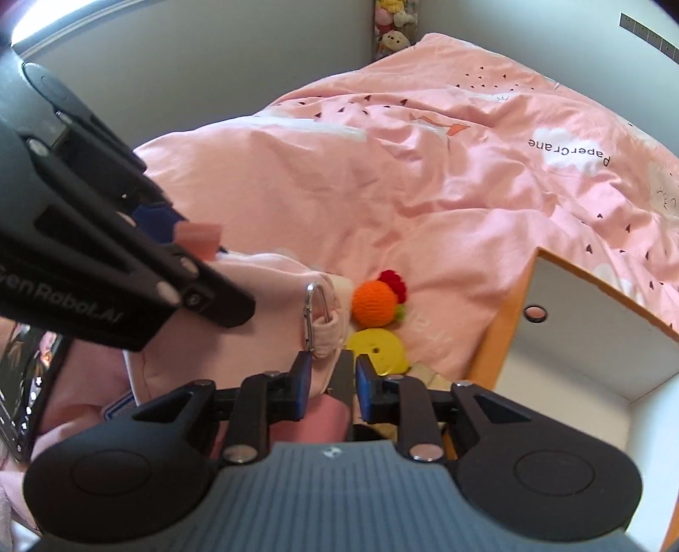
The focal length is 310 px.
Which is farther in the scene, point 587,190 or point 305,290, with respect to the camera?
point 587,190

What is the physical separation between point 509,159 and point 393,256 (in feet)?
0.902

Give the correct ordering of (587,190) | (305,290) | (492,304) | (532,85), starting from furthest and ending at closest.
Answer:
(532,85), (587,190), (492,304), (305,290)

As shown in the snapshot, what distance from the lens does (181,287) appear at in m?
0.081

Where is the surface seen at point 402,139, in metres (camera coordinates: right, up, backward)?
(0.090, 0.190, -0.382)

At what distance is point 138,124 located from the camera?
3.152 ft

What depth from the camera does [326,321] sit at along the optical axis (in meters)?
0.157

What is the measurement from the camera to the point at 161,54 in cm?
83.4

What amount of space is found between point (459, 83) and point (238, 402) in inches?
33.85

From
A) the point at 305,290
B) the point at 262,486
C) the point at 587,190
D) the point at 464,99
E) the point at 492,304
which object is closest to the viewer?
the point at 262,486

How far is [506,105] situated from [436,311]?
19.03 inches

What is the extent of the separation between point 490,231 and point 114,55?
1.287m

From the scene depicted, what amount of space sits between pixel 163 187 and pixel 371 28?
6.123 feet

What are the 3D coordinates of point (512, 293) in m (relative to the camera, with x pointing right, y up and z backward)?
(0.142, -0.008, -0.225)

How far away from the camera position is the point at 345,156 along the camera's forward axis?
12.00 inches

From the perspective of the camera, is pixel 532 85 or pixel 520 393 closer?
pixel 520 393

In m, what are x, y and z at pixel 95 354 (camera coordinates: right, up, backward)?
(-0.151, -0.044, -0.155)

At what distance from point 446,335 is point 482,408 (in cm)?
19.8

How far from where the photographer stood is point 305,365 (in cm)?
11.7

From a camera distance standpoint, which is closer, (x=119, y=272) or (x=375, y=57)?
(x=119, y=272)

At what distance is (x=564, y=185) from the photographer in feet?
1.332

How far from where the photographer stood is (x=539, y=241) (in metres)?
0.296

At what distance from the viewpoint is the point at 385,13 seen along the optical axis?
4.124 feet
